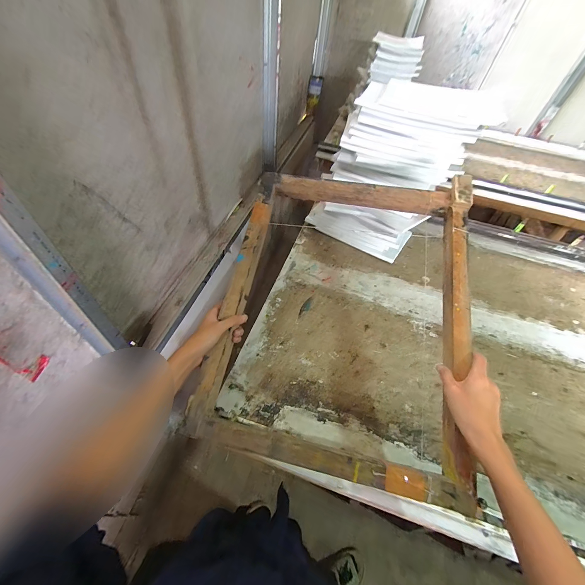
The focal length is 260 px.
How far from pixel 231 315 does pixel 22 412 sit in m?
0.454

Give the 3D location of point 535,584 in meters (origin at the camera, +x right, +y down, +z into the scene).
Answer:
(0.239, 0.288, 0.261)

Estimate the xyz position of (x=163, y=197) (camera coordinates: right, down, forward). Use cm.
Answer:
(-35.3, -26.2, 72.7)

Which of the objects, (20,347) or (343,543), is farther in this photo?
(343,543)

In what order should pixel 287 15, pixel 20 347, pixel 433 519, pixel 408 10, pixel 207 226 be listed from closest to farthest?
pixel 433 519
pixel 20 347
pixel 207 226
pixel 287 15
pixel 408 10

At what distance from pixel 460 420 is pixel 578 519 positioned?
361 millimetres

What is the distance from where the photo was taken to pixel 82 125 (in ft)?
1.558

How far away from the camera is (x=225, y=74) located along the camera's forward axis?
2.915ft

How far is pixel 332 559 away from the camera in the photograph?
0.966 metres

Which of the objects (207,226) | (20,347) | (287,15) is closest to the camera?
(20,347)

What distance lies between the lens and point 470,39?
1.702 m

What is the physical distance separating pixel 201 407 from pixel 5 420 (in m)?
0.391

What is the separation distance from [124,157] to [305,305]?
521 millimetres

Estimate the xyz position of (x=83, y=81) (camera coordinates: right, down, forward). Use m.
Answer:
(-0.361, -0.363, 0.457)

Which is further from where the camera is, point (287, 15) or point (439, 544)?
point (287, 15)

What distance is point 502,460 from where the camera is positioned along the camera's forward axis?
30.5 centimetres

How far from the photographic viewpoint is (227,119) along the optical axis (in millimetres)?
969

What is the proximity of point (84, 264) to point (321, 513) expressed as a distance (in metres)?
1.220

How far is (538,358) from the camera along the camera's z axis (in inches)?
24.98

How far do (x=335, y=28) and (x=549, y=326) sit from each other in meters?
2.316

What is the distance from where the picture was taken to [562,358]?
2.109 ft

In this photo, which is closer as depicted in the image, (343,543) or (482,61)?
(343,543)

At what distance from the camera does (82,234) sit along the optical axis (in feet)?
1.716
